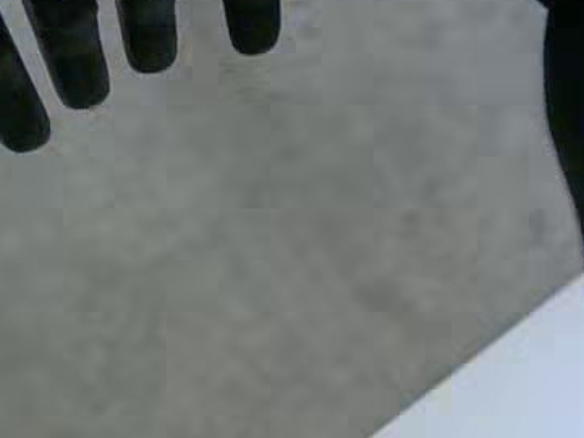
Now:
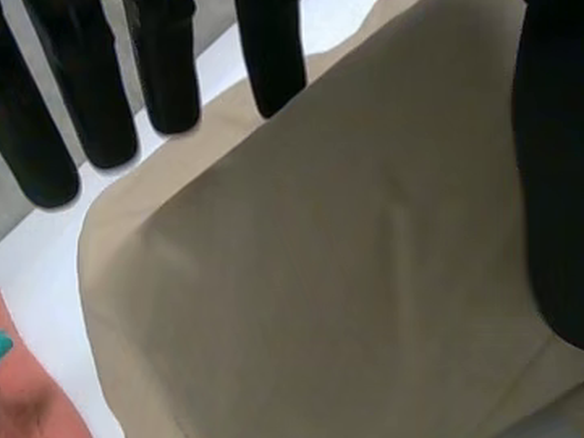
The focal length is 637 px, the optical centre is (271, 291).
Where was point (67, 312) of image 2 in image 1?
out of view
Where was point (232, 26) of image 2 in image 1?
[517, 323]
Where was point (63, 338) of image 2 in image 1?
out of view
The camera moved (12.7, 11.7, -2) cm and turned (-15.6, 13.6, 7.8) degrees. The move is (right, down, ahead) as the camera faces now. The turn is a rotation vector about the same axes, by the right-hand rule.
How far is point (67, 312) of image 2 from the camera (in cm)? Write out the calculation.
Match in image 1: out of view, so can't triangulate
Depth ≈ 35.8 cm
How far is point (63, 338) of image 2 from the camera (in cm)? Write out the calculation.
Match in image 1: out of view, so can't triangulate
Depth ≈ 33.3 cm
